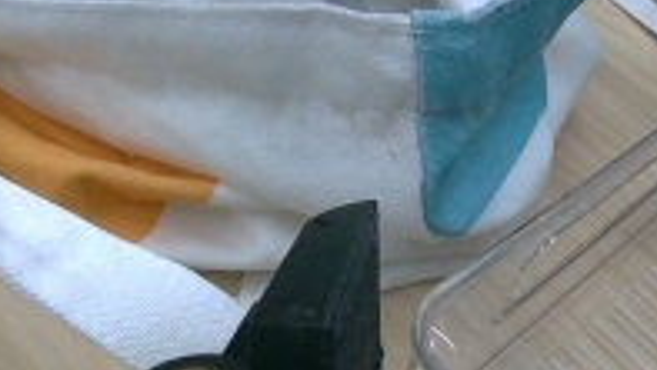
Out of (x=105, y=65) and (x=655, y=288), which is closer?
(x=105, y=65)

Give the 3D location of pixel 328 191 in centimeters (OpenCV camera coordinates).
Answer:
(0.1, 0.2, 16.6)

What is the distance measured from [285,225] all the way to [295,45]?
0.172 ft

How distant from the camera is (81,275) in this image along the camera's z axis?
158 millimetres

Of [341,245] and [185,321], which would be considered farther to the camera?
[185,321]

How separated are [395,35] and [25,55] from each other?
0.091 meters

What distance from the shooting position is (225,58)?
15.8 cm

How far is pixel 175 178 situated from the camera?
0.184 meters

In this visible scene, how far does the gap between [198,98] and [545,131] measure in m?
0.085

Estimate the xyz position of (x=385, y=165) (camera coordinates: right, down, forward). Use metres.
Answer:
(0.013, -0.004, 0.158)

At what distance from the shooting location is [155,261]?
163mm

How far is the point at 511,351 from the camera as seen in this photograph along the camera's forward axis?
19.9 cm

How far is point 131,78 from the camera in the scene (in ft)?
0.570

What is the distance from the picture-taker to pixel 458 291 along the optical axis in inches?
4.87

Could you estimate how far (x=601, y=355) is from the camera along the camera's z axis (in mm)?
199

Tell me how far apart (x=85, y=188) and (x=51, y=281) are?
0.035m

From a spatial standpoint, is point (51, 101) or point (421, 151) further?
point (51, 101)

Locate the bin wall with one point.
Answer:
(558, 248)
